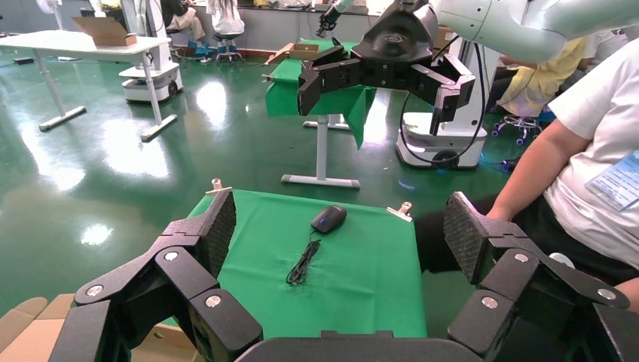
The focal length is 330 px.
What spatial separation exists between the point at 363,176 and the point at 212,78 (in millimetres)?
2774

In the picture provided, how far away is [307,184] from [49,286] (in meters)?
1.432

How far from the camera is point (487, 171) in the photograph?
2460 mm

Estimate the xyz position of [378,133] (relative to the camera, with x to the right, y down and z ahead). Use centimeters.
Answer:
(51.8, -45.5, 292.1)

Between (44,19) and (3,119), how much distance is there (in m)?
2.686

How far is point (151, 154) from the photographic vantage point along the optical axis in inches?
97.31

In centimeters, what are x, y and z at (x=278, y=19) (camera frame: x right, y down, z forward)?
(-62.7, -247.2, 486.6)

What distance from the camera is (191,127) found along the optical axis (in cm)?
292.2

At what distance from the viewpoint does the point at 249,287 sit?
0.678 meters

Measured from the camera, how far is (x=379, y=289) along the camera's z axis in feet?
2.248

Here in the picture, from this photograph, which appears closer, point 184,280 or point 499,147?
point 184,280

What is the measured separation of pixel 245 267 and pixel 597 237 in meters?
0.681

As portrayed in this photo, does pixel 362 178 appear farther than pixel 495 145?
No

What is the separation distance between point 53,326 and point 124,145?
7.635ft

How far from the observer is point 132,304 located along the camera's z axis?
9.4 cm

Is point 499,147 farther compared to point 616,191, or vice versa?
point 499,147

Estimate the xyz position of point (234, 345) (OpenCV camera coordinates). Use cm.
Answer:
(-1.9, 3.6, 7.3)

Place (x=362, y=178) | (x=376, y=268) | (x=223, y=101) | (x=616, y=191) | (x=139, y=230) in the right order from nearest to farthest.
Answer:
(x=616, y=191), (x=376, y=268), (x=139, y=230), (x=362, y=178), (x=223, y=101)

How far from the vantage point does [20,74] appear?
12.685 ft

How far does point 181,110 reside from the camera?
3219 millimetres

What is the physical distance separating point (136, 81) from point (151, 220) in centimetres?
226.1

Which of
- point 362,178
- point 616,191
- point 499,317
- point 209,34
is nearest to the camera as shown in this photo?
point 499,317

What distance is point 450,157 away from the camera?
7.724 feet
